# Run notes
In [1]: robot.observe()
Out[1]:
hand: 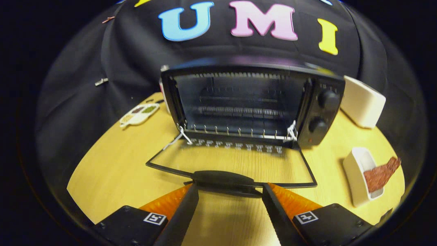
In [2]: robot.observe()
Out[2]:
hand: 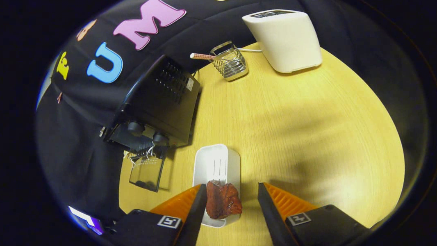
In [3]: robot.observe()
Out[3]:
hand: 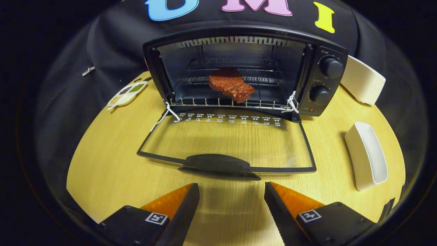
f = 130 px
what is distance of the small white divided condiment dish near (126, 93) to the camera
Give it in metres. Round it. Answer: I'd estimate 0.41 m.
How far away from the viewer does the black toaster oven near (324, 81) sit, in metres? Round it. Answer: About 0.15 m.
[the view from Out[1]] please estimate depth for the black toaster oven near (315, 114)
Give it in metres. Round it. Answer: I'd estimate 0.19 m.
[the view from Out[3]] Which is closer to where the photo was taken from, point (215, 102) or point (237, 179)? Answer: Should be point (237, 179).
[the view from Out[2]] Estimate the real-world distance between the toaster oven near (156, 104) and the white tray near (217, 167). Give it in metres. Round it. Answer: Roughly 0.20 m in a straight line.
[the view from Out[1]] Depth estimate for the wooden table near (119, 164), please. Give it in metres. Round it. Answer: Depth: 0.27 m.
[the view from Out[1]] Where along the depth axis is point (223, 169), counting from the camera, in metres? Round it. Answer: Looks like 0.23 m.
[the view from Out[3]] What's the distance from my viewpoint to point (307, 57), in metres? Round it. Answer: Approximately 0.14 m.
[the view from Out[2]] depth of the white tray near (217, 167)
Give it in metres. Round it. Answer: Roughly 0.23 m from the viewpoint.
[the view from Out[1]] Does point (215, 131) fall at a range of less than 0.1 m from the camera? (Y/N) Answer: N.
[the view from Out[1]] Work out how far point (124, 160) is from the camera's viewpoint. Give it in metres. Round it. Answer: Point (124, 160) sits about 0.28 m away.
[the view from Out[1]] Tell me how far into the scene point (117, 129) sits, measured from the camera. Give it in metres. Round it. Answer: It's about 0.44 m away.
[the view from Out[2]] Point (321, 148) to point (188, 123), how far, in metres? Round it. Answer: I'd say 0.30 m.
